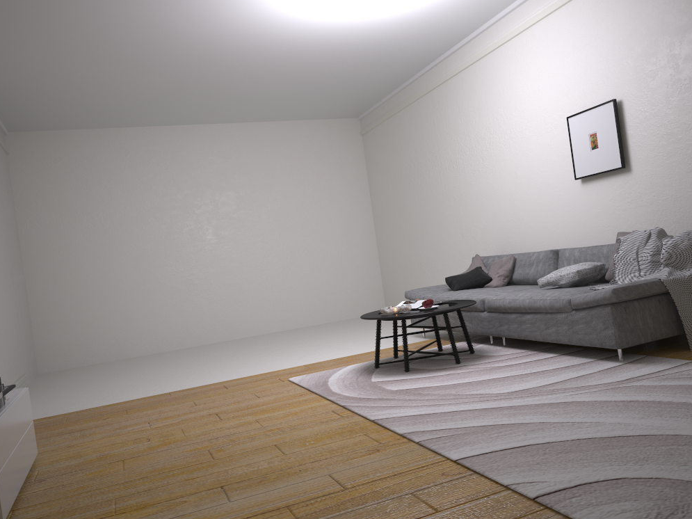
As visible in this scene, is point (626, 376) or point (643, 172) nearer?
point (626, 376)

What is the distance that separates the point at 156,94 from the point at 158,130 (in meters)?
1.51

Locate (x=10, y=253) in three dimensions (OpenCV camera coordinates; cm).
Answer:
(-391, -7, 736)

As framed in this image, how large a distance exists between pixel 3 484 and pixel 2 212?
5.40 metres

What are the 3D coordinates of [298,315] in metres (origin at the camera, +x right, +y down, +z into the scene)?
(-0.73, 0.86, 9.55)

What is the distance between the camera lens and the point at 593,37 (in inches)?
204

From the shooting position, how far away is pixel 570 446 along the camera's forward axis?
2.49 m

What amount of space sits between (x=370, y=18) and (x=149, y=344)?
5.41 m

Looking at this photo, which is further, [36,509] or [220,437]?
[220,437]

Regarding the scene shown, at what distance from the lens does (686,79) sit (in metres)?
4.41

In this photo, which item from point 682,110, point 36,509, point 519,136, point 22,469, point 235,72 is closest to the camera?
point 36,509

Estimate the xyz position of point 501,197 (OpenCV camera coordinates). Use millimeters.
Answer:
(1710, -683, 6701)

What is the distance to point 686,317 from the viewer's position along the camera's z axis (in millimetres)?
3950

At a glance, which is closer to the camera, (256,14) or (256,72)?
(256,14)

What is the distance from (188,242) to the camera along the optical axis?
9.05m

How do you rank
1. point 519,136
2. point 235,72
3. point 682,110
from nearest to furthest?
point 682,110 < point 519,136 < point 235,72

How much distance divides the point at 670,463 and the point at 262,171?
7.98 meters

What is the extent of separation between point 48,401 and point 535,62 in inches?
221

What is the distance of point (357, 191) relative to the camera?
10000 millimetres

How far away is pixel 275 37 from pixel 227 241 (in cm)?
378

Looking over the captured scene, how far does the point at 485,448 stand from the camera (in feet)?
8.63

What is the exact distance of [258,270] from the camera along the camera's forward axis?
938 cm

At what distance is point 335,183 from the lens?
988cm
